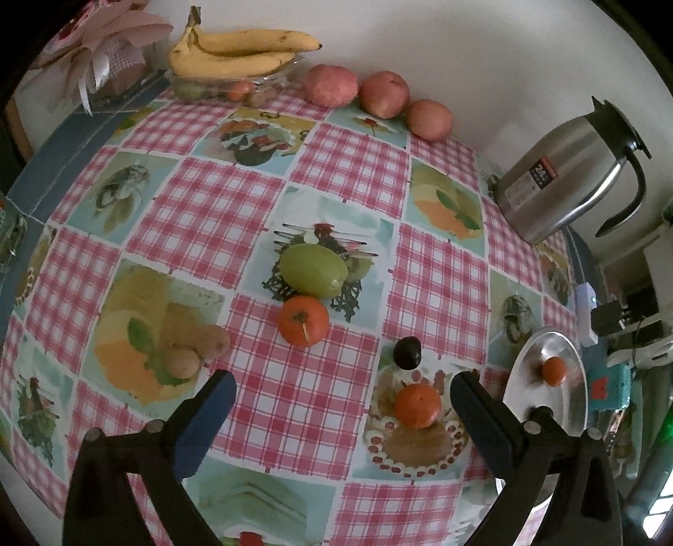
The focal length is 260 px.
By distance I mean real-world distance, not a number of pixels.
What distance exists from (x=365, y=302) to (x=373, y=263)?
38mm

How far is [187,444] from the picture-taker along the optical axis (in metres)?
0.062

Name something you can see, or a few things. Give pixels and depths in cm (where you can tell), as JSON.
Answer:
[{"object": "counter", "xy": [202, 219], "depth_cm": 20.3}, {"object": "steel jug", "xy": [568, 172]}, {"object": "dark plum", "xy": [407, 353], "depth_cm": 19.2}, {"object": "small orange fruit", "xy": [304, 320], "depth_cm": 16.8}]

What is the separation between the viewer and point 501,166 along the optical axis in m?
0.383

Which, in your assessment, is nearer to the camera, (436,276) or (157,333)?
(157,333)

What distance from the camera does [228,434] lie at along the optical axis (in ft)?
0.514

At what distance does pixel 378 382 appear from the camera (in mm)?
200

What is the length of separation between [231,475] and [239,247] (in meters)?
0.185

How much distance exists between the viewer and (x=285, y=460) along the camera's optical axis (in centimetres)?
16.1

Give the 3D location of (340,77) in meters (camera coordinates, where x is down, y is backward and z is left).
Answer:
(-0.294, -0.256, 0.001)

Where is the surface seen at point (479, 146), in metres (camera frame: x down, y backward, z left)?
(-0.271, -0.364, -0.252)

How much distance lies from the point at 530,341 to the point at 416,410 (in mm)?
157

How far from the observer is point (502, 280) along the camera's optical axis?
0.276 m

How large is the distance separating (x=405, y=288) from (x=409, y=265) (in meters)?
0.025

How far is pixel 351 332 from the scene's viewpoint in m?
0.208

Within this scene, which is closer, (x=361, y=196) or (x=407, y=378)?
(x=407, y=378)

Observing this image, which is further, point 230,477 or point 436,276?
point 436,276

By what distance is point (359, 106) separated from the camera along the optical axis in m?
0.325
